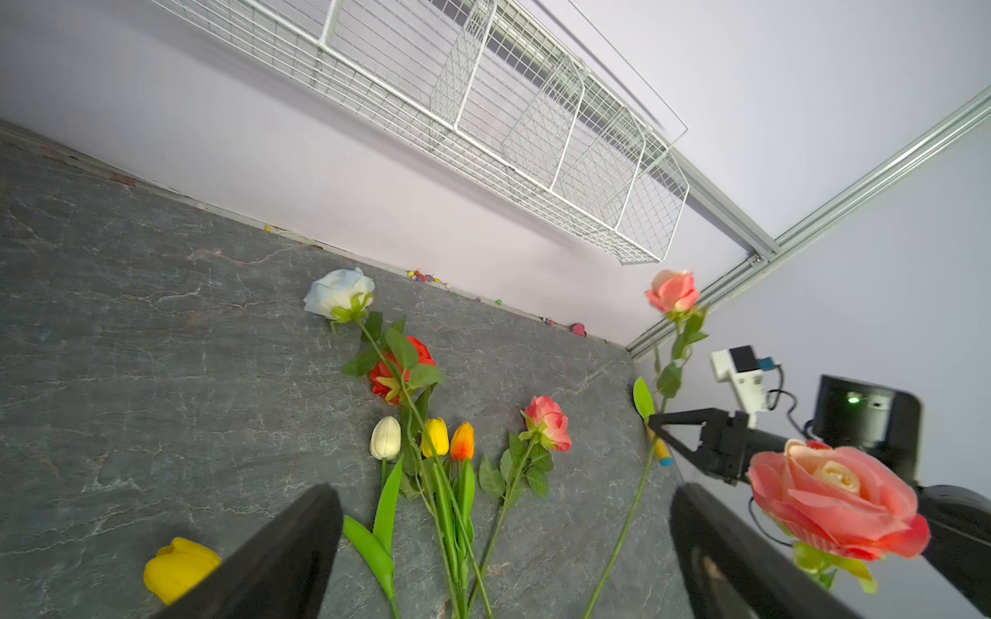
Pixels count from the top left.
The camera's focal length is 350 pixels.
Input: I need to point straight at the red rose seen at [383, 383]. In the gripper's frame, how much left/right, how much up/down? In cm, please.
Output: Left by 14.8 cm / down by 19.6 cm.
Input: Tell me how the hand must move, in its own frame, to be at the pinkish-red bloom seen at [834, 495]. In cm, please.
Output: Right by 19.6 cm / down by 9.7 cm / forward by 7.2 cm.
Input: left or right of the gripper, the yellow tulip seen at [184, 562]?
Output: Left.
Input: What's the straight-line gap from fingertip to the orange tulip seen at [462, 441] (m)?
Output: 0.384 m.
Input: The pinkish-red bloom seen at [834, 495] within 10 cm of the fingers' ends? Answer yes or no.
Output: No.
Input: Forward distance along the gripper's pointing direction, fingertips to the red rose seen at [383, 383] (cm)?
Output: 29.2 cm.
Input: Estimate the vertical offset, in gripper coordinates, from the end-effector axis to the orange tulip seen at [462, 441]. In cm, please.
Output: Down by 26.9 cm.
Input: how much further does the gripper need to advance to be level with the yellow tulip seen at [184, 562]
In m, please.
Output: 0.088 m.
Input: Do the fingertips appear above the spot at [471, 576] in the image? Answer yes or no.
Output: Yes.
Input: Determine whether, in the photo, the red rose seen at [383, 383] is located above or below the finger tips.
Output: Above.
